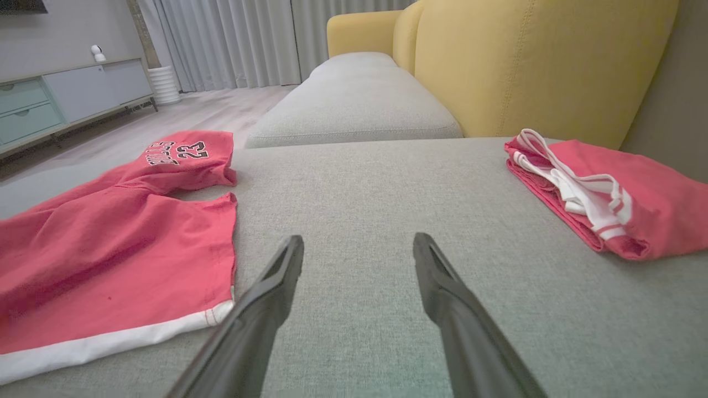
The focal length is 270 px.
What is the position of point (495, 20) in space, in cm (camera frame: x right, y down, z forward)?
(28.9, -41.1, 54.2)

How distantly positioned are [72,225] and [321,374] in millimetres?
244

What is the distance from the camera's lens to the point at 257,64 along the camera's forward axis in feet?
11.57

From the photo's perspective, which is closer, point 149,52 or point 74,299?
point 74,299

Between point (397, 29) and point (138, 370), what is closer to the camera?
point (138, 370)

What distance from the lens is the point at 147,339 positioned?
0.575 ft

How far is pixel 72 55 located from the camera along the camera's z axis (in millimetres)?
2201

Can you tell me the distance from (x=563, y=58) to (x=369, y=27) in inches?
98.52

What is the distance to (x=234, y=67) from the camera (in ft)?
11.63

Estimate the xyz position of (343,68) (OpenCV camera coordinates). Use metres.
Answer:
(-0.054, -0.806, 1.430)

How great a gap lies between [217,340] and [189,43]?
14.910 feet

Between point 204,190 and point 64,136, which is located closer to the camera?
point 204,190

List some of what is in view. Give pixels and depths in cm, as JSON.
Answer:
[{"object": "red shorts", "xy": [110, 244], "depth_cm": 22.4}]

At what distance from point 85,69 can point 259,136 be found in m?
2.41

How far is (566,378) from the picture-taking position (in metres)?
0.15

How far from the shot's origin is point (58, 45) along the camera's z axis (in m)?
2.07

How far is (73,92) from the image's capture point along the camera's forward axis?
6.169 ft

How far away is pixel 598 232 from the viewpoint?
0.21 metres
